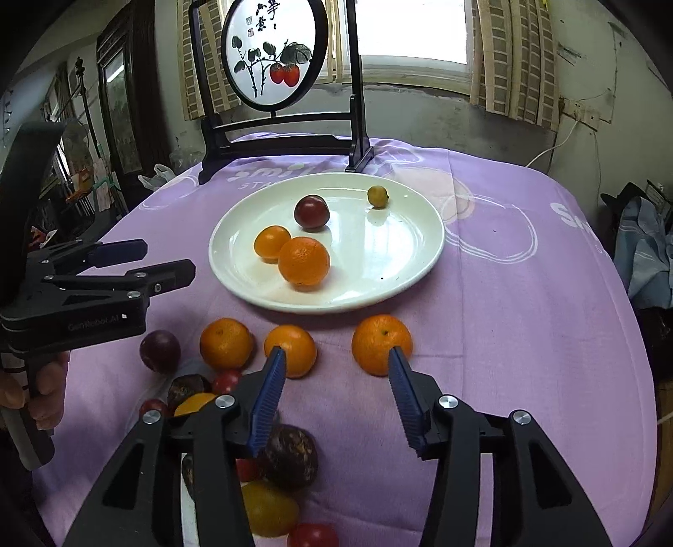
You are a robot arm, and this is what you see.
Q1. Depth estimate for the white plate seen at [404, 261], please. Tell me briefly.
A1. Estimated at 25.1 cm.

Q2. between the small yellow-green fruit seen at [377, 196] and the spot at [342, 290] which is further from camera
Answer in a sentence.
A2. I think the small yellow-green fruit seen at [377, 196].

Q3. Roughly how much farther back than the spot at [389, 388] is the spot at [239, 135]? Tell me briefly.
A3. 92.7 cm farther.

Q4. Let me know the depth of the dark red plum seen at [311, 213]. Answer in a sentence.
A4. The dark red plum seen at [311, 213] sits about 28.0 cm away.

Q5. Say how far the white plate seen at [404, 261] is from the dark red plum seen at [311, 213]. Tell me briefly.
A5. Approximately 11.4 cm.

